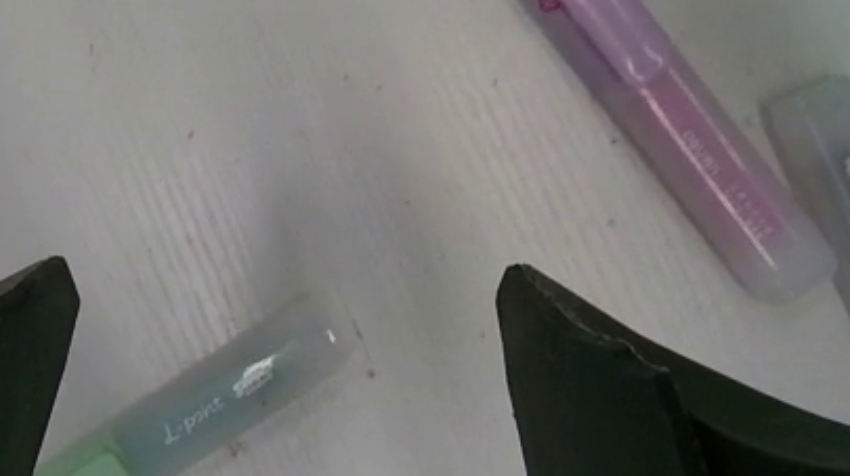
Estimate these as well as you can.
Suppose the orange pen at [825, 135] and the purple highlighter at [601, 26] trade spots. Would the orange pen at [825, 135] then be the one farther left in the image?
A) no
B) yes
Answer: B
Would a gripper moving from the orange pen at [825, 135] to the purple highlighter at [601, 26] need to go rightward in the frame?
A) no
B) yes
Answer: A
